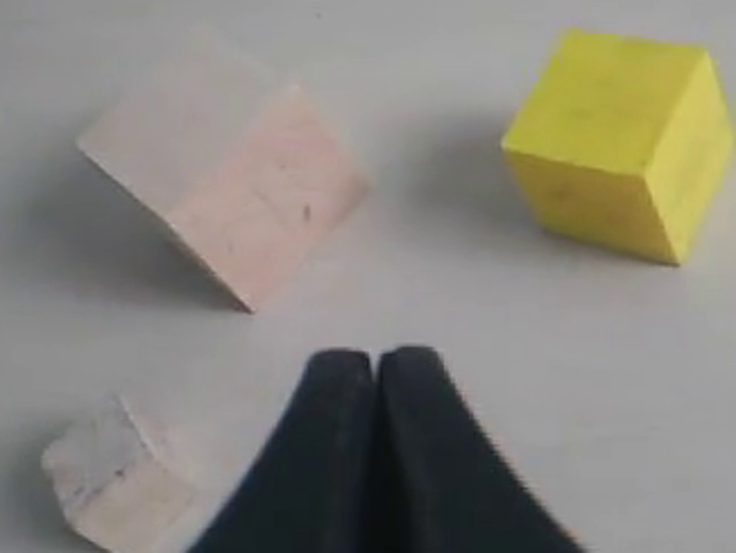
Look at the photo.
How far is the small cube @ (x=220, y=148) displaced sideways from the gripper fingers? Best guess: 56 millimetres to the left.
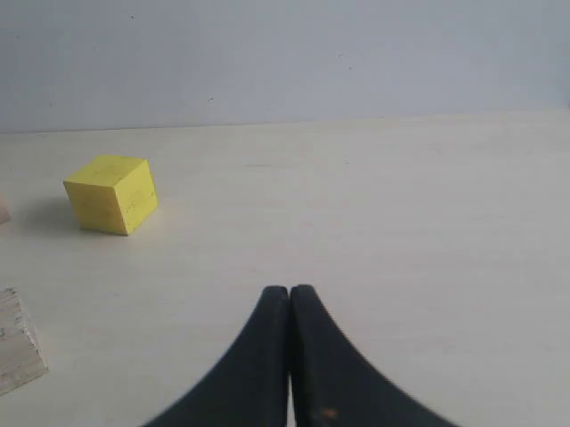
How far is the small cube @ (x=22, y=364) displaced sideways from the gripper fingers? Best guess: 182 millimetres to the left.
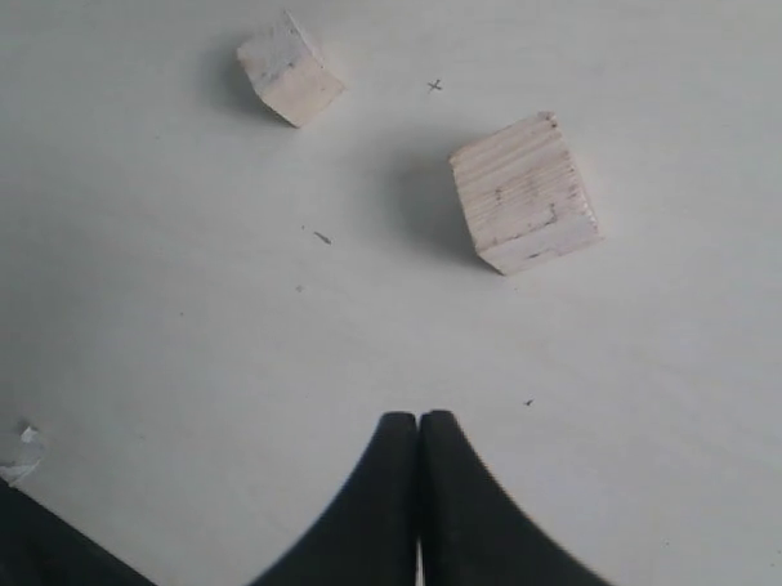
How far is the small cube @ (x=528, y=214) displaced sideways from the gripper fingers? Best guess: 51 millimetres to the right.
